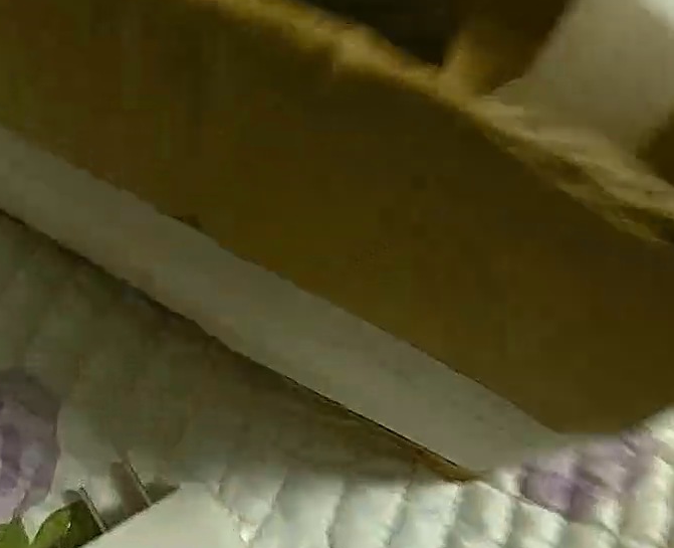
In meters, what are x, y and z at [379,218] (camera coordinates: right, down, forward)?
(0.005, -0.006, 0.071)

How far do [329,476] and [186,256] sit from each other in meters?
0.07

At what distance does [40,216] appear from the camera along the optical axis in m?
0.12

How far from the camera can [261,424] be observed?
5.76 inches

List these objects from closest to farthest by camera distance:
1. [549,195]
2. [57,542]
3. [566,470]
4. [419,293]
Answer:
1. [549,195]
2. [419,293]
3. [57,542]
4. [566,470]

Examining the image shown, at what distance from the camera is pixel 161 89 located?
0.228 ft

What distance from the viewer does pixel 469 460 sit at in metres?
0.12

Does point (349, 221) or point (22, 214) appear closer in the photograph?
point (349, 221)

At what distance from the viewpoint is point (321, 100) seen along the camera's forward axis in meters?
0.06

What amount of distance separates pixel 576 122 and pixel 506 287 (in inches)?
2.84

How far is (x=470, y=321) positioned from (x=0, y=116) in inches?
3.19

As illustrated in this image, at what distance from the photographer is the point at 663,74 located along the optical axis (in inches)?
4.10

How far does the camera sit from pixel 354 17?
0.431 feet

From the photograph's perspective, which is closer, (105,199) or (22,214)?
(105,199)

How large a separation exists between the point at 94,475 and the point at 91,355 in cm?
3.0

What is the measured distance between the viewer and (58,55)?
7.2cm

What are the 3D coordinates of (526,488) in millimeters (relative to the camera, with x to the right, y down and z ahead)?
(50, 52, 147)

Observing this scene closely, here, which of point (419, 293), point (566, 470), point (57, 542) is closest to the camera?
point (419, 293)

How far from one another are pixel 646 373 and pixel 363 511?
0.09 metres

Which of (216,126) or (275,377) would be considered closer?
(216,126)

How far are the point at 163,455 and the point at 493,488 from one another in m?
0.08

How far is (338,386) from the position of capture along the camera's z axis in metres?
0.12

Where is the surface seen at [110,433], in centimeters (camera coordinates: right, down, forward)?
(-5.4, 3.7, 13.8)
